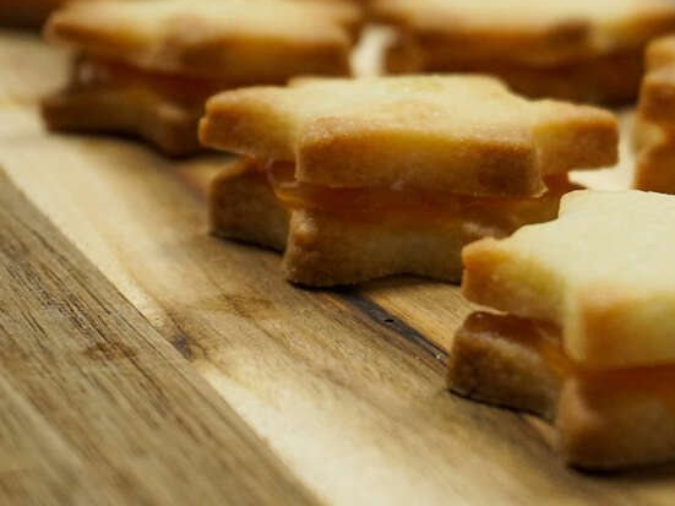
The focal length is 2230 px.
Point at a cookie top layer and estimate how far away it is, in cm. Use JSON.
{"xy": [413, 134], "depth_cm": 26.2}
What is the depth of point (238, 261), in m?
0.27
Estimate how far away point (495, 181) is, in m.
0.26
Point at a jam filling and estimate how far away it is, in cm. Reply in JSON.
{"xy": [417, 201], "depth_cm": 26.7}
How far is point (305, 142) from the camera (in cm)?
26.1
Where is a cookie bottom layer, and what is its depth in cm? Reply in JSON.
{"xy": [357, 229], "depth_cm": 26.6}
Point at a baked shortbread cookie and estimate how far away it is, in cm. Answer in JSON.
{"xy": [395, 170], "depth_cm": 26.2}
